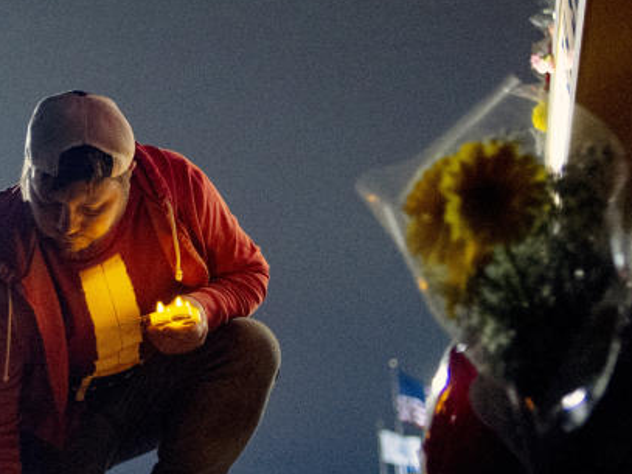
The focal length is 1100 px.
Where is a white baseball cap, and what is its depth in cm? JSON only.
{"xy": [76, 131], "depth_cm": 217.2}
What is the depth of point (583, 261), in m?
1.33
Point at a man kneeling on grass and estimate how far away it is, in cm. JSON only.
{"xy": [101, 348], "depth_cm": 241.4}
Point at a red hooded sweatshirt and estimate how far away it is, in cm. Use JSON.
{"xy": [42, 325], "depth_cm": 230.7}
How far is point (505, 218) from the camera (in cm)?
136.1
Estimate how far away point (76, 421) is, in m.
2.48
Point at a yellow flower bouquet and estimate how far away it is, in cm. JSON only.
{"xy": [519, 254], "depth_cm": 132.4}
